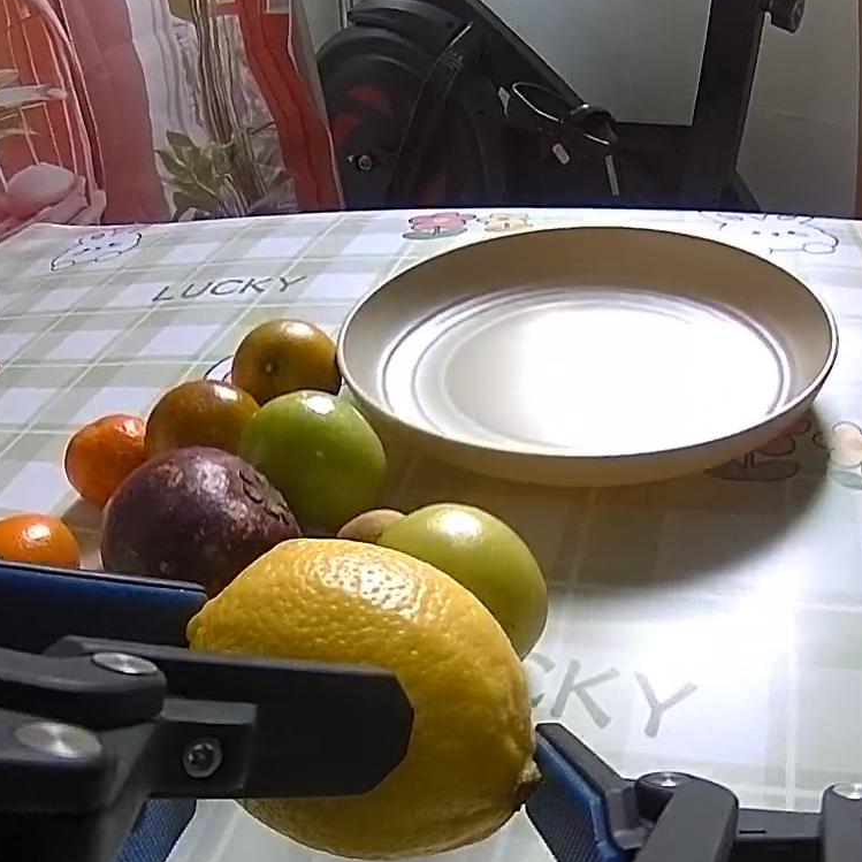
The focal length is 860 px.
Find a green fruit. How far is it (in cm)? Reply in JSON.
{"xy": [467, 544], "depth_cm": 19.6}
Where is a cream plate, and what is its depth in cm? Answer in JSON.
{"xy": [577, 352], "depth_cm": 33.6}
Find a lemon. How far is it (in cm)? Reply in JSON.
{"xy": [314, 596], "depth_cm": 11.8}
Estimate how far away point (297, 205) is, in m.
1.232
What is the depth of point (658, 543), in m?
0.248
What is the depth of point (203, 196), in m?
1.043
